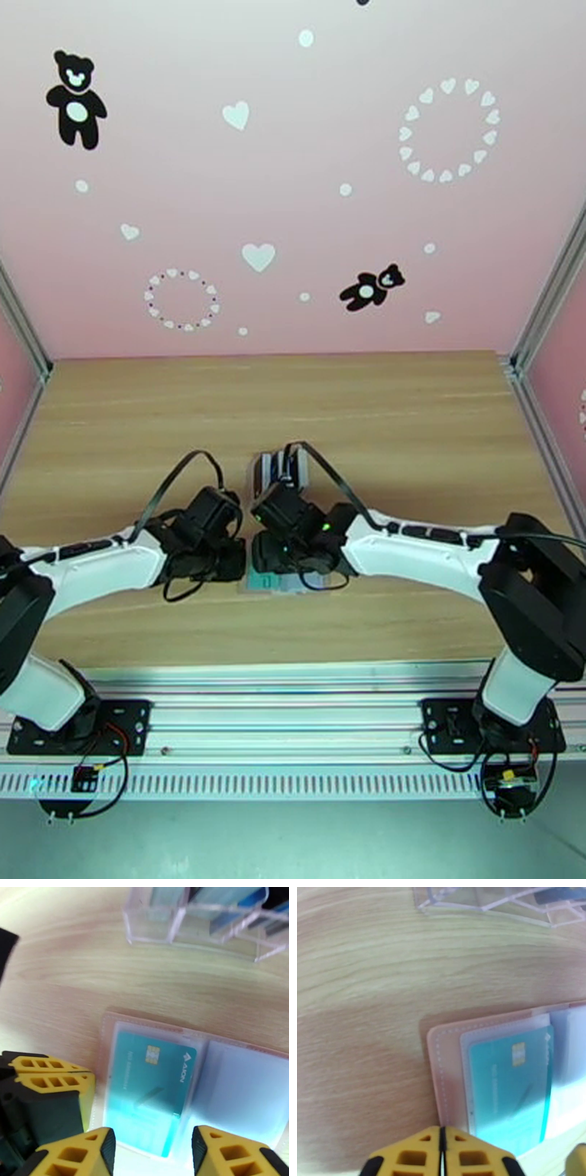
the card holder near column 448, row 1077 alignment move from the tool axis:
0.1 inches to the right, then 1.0 inches up.
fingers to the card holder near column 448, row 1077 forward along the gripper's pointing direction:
0.5 inches.
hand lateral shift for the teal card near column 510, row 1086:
1.3 inches to the right.
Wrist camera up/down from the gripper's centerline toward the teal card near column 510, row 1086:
Up.
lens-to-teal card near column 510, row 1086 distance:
3.8 inches.
